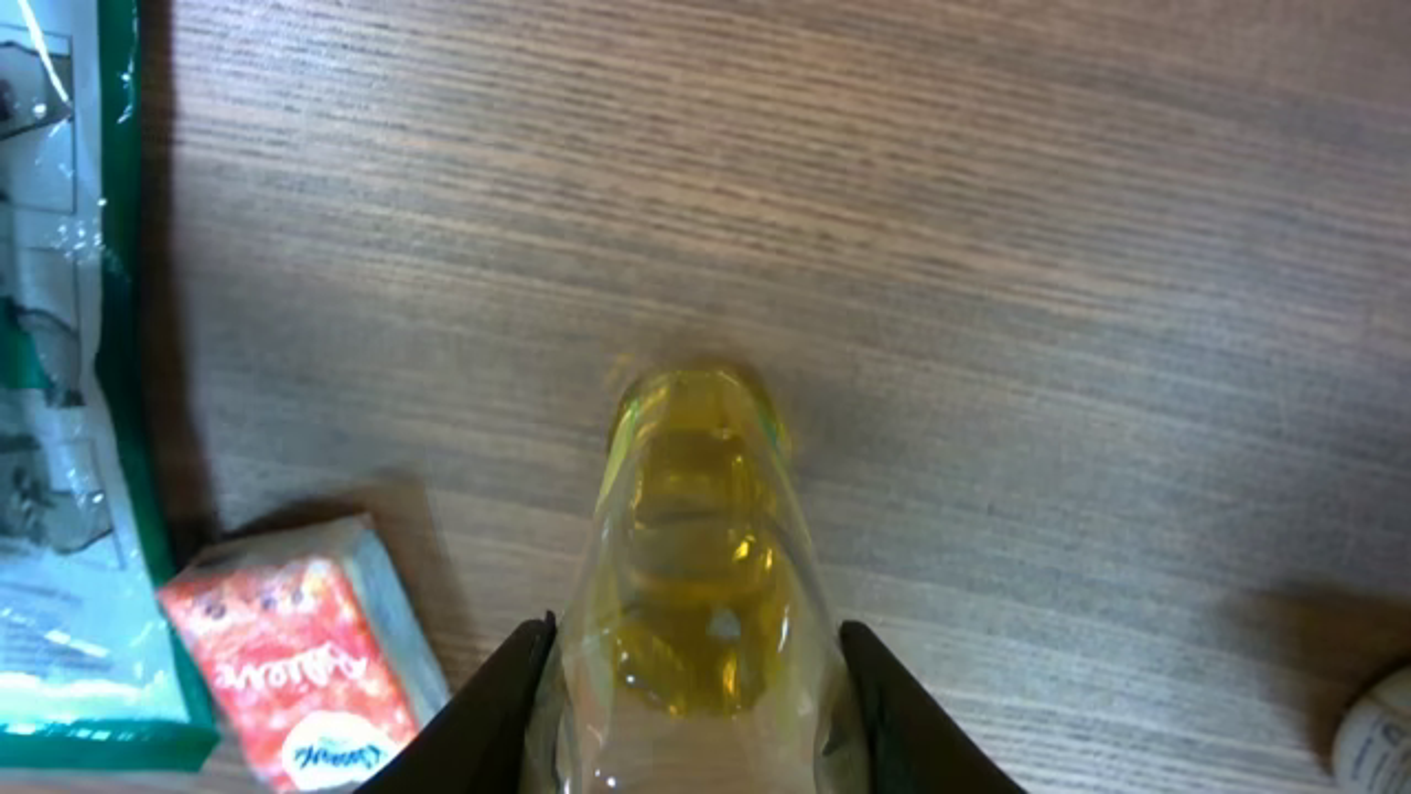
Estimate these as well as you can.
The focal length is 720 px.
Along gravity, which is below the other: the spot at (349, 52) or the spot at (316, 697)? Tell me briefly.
The one that's lower is the spot at (349, 52).
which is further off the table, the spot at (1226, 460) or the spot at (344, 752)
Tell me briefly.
The one that's higher is the spot at (344, 752).
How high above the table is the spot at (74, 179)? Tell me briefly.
Relative to the table, the height of the spot at (74, 179) is 1.5 cm.
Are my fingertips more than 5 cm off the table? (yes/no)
yes
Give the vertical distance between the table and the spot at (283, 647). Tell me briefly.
Relative to the table, the height of the spot at (283, 647) is 2.5 cm.
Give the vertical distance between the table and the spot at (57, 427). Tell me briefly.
The spot at (57, 427) is 2.1 cm above the table.
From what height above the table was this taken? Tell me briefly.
The lens's height over the table is 18.1 cm.
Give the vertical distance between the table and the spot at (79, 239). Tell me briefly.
Measured up from the table, the spot at (79, 239) is at 1.6 cm.
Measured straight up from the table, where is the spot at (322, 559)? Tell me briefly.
Relative to the table, the height of the spot at (322, 559) is 2.6 cm.
